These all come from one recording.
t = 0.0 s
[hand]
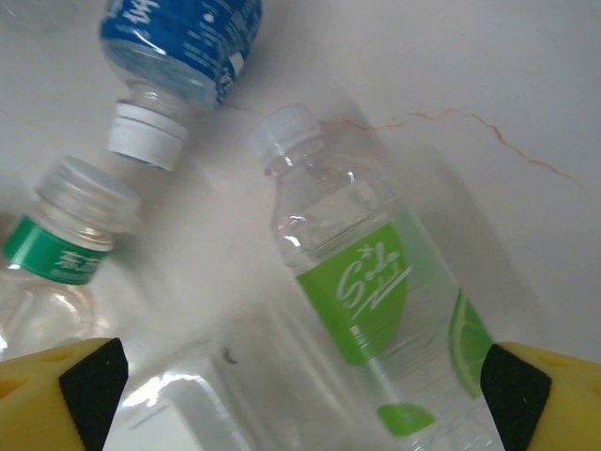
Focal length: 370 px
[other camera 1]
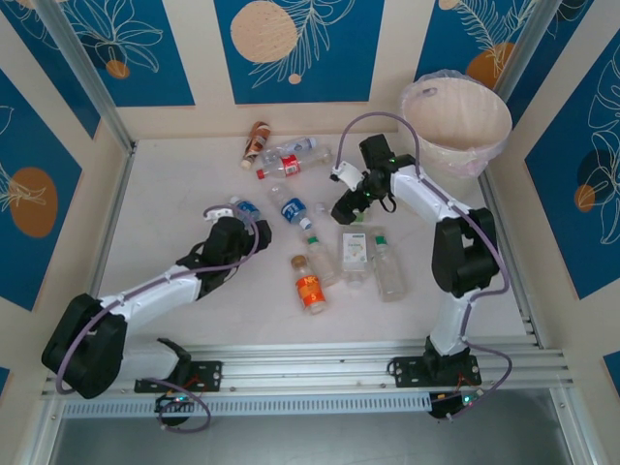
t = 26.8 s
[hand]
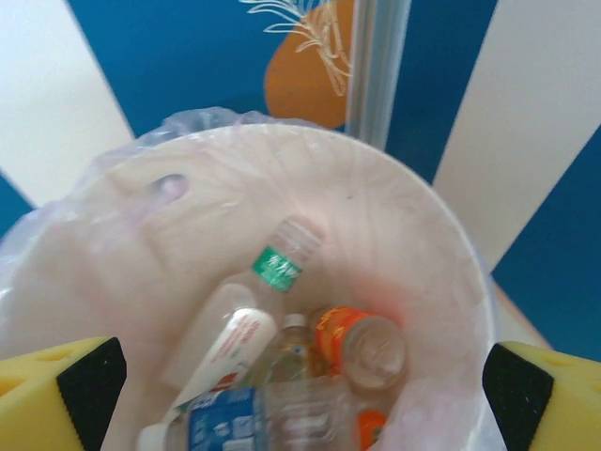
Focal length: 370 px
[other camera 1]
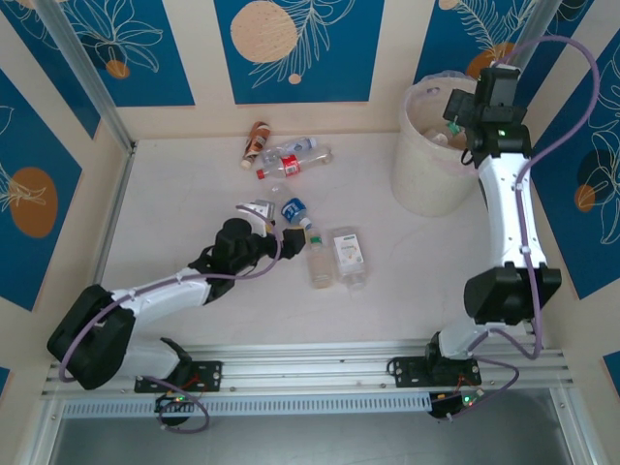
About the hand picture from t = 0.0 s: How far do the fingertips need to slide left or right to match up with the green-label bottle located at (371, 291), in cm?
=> That's 2.5 cm to the right.
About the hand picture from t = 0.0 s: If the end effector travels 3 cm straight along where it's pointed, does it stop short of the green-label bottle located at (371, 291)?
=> Yep.
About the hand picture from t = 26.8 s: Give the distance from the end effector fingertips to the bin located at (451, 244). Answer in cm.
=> Estimated at 15.7 cm.
